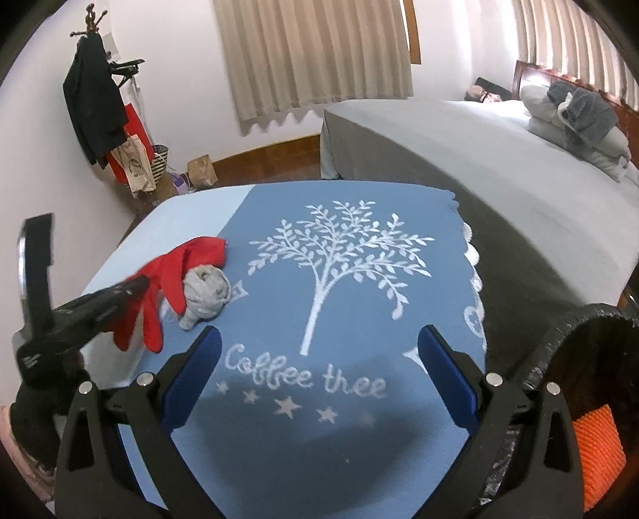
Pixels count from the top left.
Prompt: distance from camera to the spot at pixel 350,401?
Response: Roughly 15.0 cm.

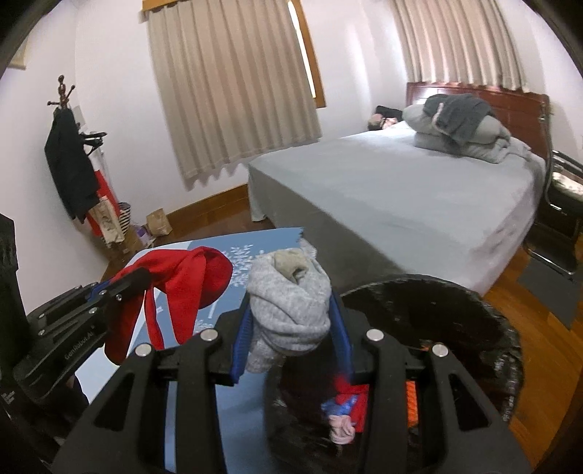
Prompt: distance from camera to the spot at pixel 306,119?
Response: Roughly 213.6 cm.

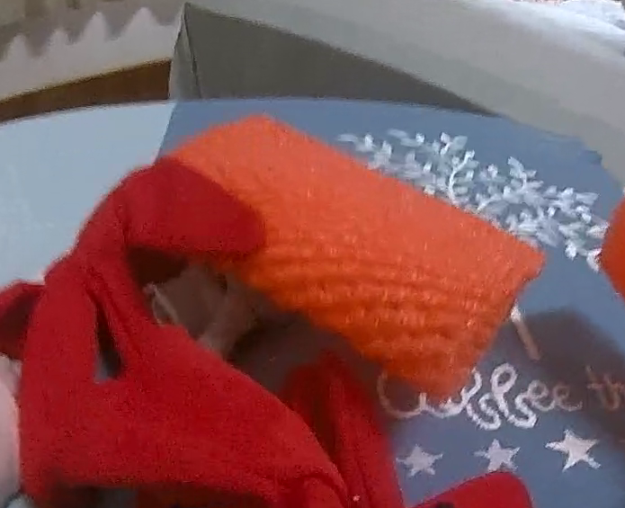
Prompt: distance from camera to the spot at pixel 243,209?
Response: Roughly 17.0 cm.

